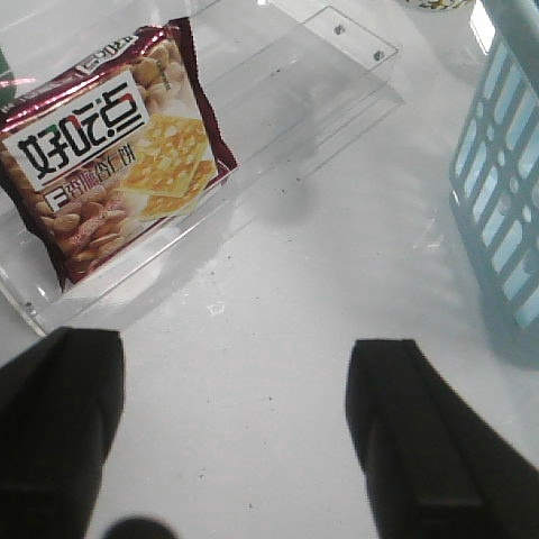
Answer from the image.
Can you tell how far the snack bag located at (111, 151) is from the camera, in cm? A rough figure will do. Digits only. 32
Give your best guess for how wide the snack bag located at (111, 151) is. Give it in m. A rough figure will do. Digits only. 0.13
